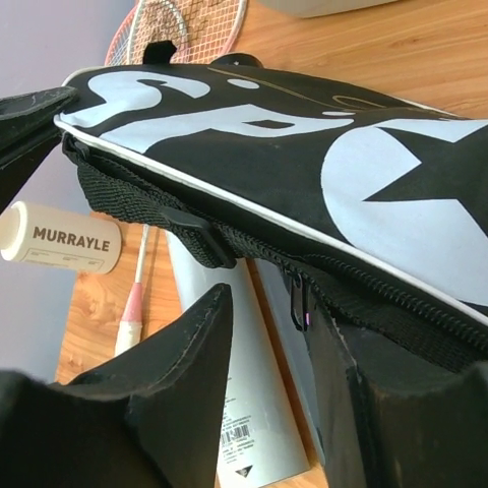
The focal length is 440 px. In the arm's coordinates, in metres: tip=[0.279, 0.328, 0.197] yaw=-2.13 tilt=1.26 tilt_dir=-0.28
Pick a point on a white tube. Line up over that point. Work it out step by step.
White tube: at (260, 456)
Going straight down, the gripper lands at: (452, 328)
Offset right in the picture ~ -0.115 m
Offset up in the picture ~ -0.082 m
Picture right, in the arm's axes = (cos(yaw), sin(yaw)) = (cos(-2.13), sin(-2.13)) = (-0.531, -0.848)
Picture up, in the arm's axes = (-sin(yaw), cos(yaw)) = (0.848, -0.531)
Move = offset right * picture right + offset up * picture up = -0.115 * (-0.531, -0.848) + (-0.082) * (0.848, -0.531) = (-0.008, 0.141) m
Goal = tip + move = (0.279, 0.328) + (-0.008, 0.141) = (0.271, 0.469) m
Length of the move = sqrt((-0.008)**2 + 0.141**2) = 0.141 m
Lined up to begin with (within 0.02 m)? 0.141 >= 0.02, so no
